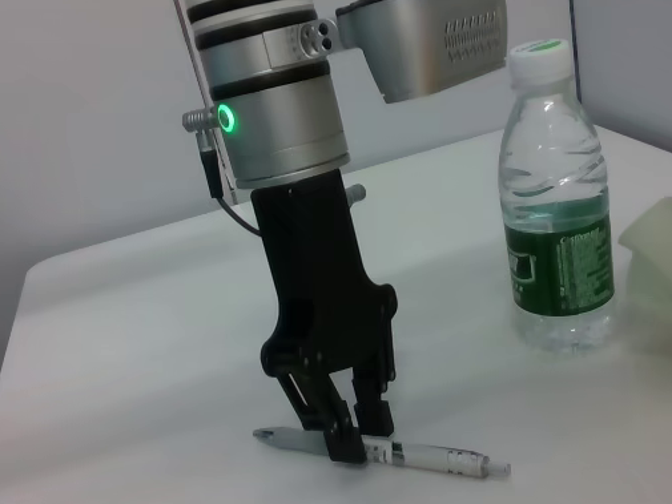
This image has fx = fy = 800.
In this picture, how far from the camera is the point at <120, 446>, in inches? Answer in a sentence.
Relative to the camera, the point at <120, 446> sits at a depth of 19.5 in.
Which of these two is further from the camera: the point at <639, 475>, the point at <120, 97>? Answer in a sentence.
Comparing how far the point at <639, 475> and the point at <120, 97> are from the camera, the farther is the point at <120, 97>.
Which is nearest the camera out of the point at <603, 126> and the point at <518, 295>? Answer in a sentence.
From the camera's viewpoint, the closer of the point at <603, 126> and the point at <518, 295> is the point at <518, 295>.
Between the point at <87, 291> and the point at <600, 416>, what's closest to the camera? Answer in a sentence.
Measured from the camera, the closer of the point at <87, 291> and the point at <600, 416> is the point at <600, 416>.
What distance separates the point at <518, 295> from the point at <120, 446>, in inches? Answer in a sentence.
Taking depth into account, the point at <518, 295> and the point at <120, 446> are 10.1 in apart.
